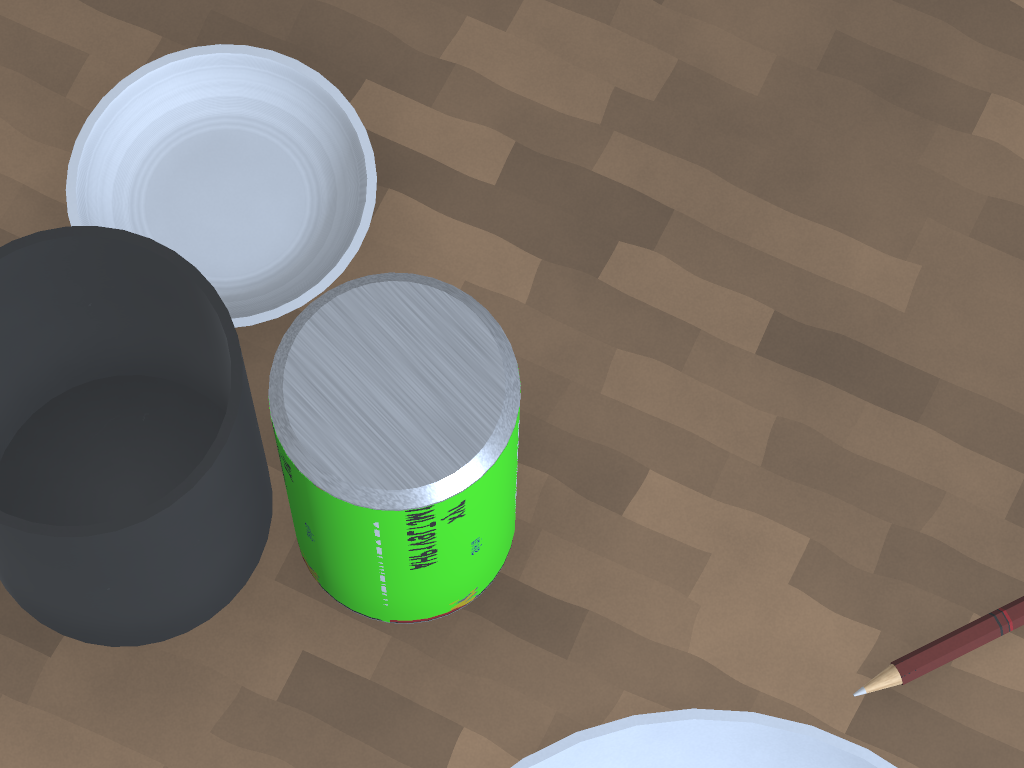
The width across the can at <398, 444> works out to 0.06 metres.
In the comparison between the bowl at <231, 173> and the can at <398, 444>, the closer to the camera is the can.
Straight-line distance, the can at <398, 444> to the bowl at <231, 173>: 0.18 metres.
